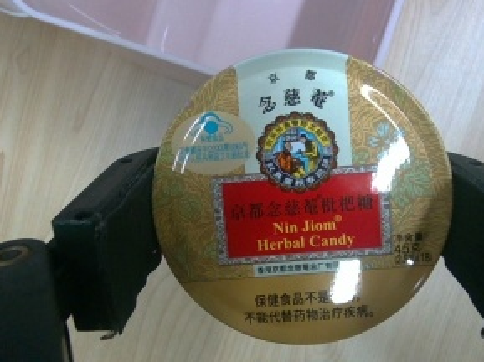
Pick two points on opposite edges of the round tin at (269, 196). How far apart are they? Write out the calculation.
Real span ≈ 6.8 cm
Edges: (154, 196), (451, 196)
Apparent span = 451 − 154 = 297 px
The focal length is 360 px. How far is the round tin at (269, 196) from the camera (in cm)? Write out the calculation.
Distance = focal length × real span / apparent span = 360 × 6.8 / 297 = 8.2 cm
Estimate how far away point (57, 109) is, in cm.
27.8
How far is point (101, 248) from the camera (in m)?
0.065
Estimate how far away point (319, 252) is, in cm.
8.3
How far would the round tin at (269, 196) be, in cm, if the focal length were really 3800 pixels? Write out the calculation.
Distance = focal length × real span / apparent span = 3800 × 6.8 / 297 = 87.0 cm
